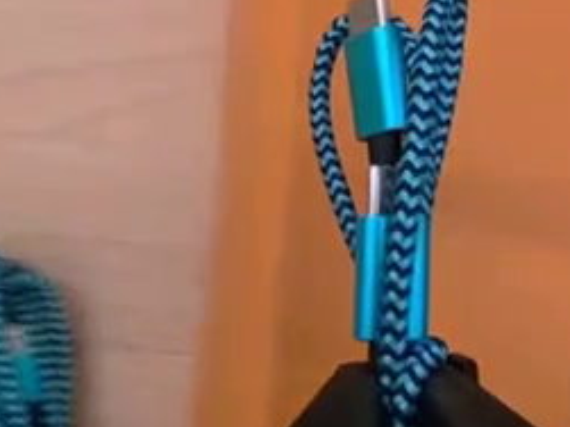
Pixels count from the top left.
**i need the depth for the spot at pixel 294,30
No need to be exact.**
It's 18cm away.

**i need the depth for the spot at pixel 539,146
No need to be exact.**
It's 17cm away.

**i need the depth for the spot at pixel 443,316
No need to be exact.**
It's 16cm away.

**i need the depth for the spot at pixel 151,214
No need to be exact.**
It's 17cm away.

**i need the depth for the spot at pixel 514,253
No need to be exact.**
It's 16cm away.

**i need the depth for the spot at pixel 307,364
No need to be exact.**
It's 16cm away.

